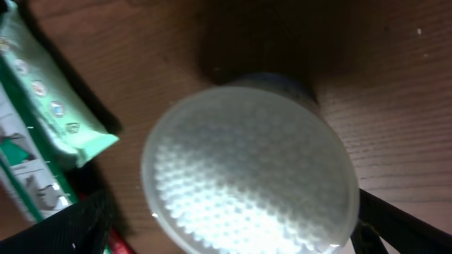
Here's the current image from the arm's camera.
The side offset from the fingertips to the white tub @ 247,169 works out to 0.8 cm to the right.
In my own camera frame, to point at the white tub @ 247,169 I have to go up.
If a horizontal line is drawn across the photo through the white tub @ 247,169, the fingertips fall below it.
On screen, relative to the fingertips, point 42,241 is lower.
